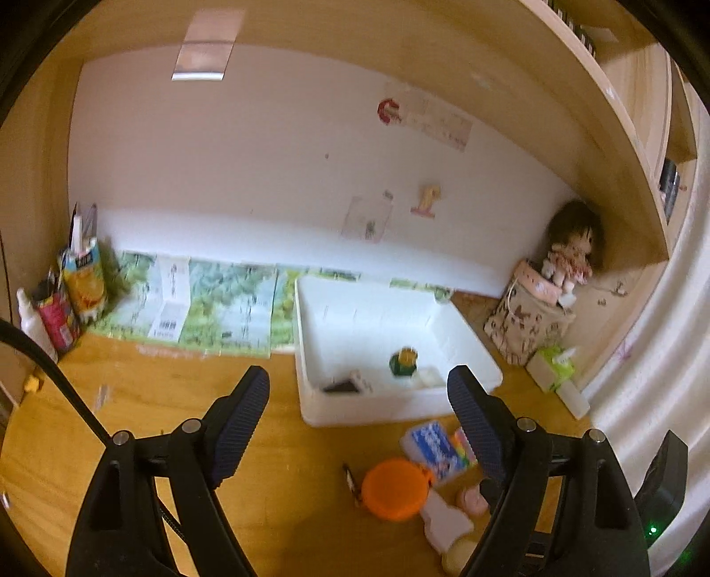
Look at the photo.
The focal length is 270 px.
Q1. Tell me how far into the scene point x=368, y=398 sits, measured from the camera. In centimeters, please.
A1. around 29.6 cm

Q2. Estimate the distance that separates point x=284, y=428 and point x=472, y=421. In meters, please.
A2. around 0.290 m

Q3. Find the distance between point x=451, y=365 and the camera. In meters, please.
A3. around 0.496 m

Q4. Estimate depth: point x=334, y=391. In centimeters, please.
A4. around 35.3 cm

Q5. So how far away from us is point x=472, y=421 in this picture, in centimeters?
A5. around 8.5 cm

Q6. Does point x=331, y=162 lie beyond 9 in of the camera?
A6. yes

